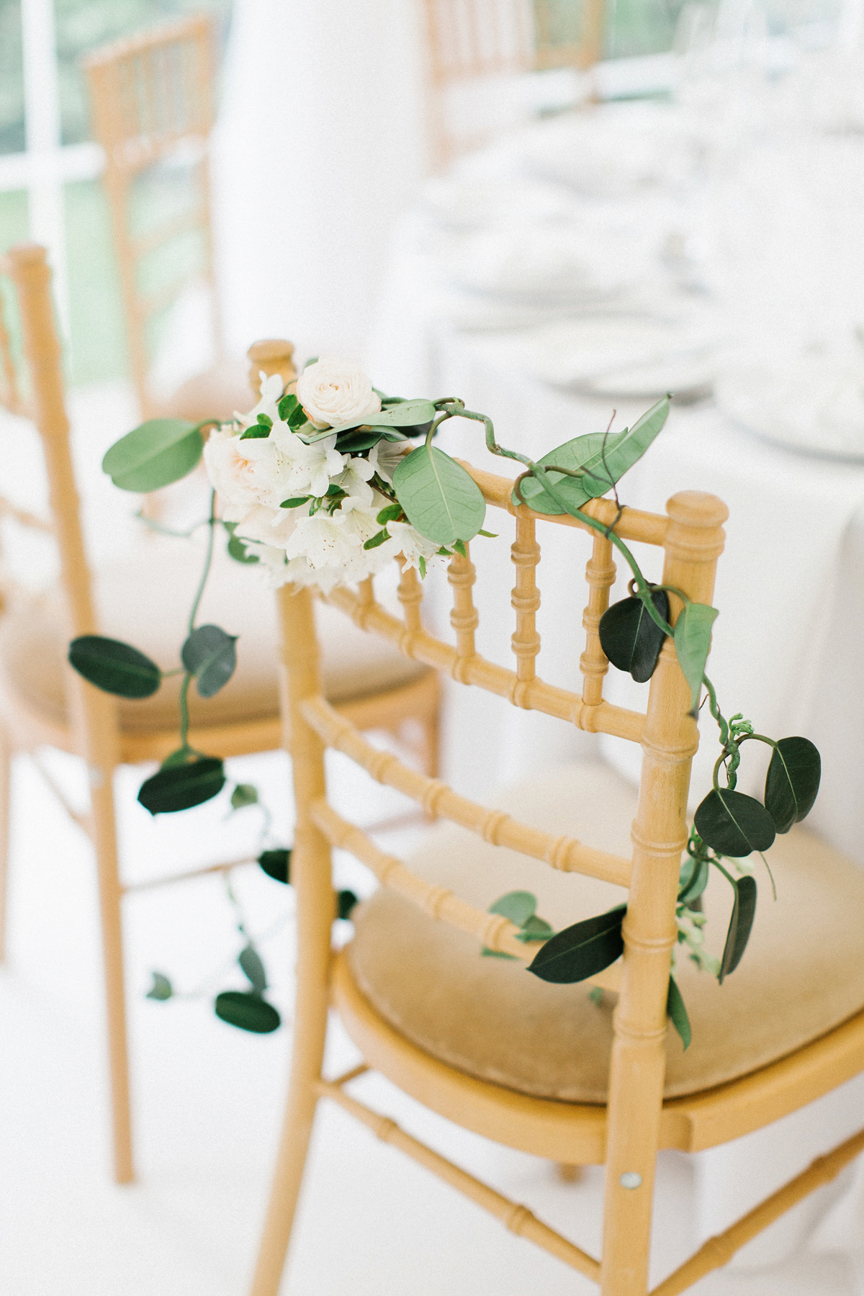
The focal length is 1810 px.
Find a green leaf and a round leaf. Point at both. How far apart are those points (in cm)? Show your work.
Green leaf: at (593, 463), depth ≈ 108.4 cm
Round leaf: at (580, 949), depth ≈ 120.9 cm
Offset across the image ≈ 31.2 cm
Depth offset = 120.9 - 108.4 = 12.5 cm
Straight-line distance = √(offset across the image² + depth offset²) = √(31.2² + 12.5²) = 33.6 cm
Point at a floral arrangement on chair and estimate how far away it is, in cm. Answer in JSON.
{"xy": [426, 510], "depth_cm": 108.5}
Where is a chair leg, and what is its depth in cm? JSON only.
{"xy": [114, 975], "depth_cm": 181.7}
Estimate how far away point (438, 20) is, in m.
2.91
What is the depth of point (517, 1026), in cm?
134.2
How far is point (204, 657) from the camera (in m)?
1.35
